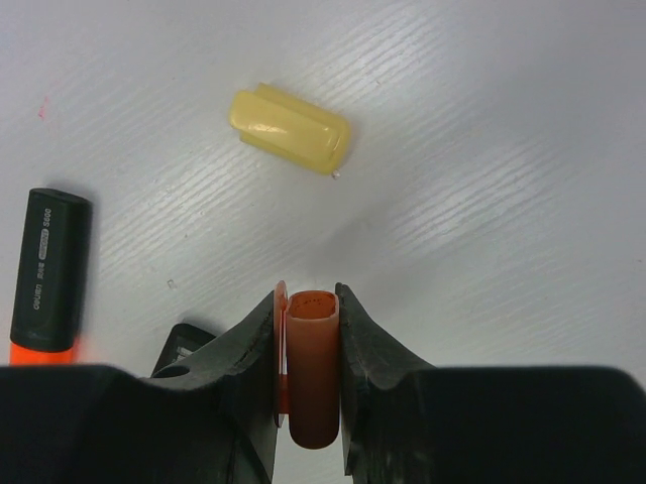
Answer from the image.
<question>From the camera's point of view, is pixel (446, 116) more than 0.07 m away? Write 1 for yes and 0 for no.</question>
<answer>1</answer>
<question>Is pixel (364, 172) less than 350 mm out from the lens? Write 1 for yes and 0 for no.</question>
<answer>1</answer>
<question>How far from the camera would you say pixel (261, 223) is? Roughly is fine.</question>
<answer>approximately 18 cm</answer>
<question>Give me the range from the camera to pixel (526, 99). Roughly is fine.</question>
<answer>approximately 16 cm</answer>
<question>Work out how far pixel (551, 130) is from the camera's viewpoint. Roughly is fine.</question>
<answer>approximately 16 cm</answer>
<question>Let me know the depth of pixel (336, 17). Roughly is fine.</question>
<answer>approximately 15 cm</answer>
